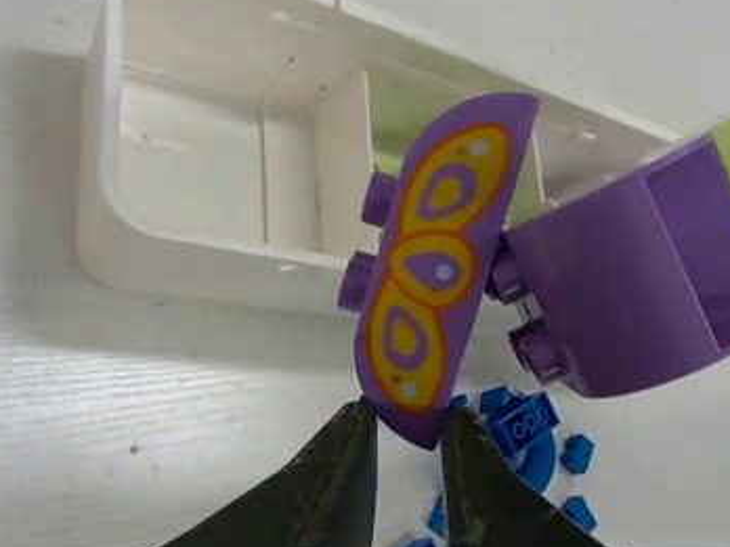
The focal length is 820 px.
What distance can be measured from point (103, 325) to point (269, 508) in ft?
0.611

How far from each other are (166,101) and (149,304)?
0.075 m

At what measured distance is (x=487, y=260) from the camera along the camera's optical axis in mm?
129

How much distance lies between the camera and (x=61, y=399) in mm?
252

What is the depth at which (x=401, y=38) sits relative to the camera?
0.297 m

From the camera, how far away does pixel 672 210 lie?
0.419ft

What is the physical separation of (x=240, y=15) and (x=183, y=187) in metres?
0.061

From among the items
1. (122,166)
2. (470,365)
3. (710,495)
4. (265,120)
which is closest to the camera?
(122,166)

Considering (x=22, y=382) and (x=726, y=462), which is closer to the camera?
(x=22, y=382)

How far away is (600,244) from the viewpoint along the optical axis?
122 millimetres

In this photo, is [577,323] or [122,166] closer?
[577,323]

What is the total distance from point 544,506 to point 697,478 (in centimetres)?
35.8

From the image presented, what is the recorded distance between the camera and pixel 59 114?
28.3 centimetres

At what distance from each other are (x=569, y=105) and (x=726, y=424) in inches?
8.53

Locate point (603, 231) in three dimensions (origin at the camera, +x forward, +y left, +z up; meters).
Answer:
(0.122, -0.036, 0.006)

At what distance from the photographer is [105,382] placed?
10.26 inches

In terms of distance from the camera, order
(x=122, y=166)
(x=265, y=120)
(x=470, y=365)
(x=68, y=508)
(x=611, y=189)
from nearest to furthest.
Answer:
(x=611, y=189) → (x=68, y=508) → (x=122, y=166) → (x=265, y=120) → (x=470, y=365)

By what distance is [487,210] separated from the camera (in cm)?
12.9

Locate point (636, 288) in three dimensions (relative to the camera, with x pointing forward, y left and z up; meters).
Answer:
(0.121, -0.041, -0.002)

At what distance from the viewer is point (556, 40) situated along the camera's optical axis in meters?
0.460

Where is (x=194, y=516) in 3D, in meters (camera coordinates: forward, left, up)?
(0.261, 0.054, -0.077)

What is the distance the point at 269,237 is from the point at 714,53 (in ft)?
1.355

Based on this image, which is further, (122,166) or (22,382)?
(122,166)
